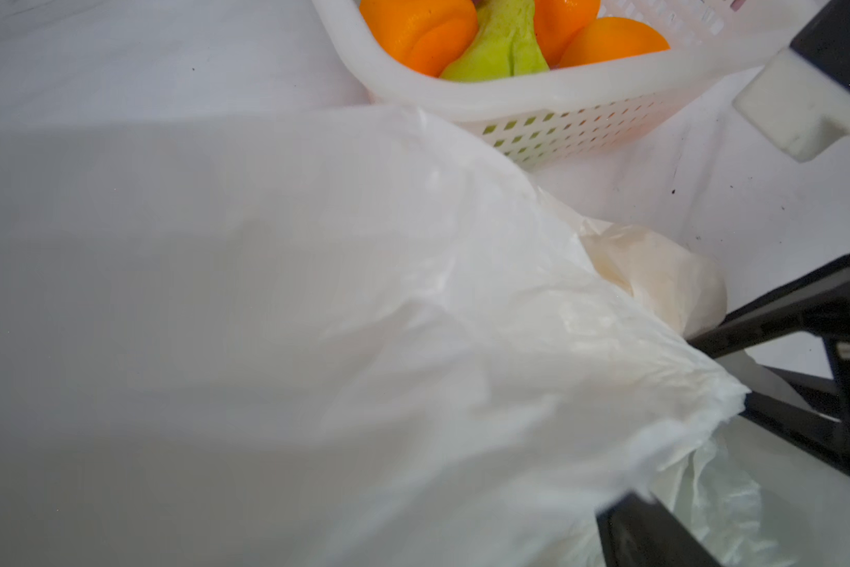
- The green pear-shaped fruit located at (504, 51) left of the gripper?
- no
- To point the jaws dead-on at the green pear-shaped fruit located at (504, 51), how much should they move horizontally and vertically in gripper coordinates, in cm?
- right 2.0 cm / up 10.3 cm
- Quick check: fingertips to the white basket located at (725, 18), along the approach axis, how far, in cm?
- 20.3 cm
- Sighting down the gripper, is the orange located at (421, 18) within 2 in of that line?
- no
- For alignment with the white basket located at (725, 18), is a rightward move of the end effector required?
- yes
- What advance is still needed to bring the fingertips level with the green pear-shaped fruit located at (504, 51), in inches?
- 5.9 in
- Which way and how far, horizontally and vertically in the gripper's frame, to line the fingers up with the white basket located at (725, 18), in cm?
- right 16.6 cm / up 12.5 cm
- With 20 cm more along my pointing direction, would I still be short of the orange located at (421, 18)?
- no
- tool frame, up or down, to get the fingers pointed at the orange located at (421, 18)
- up
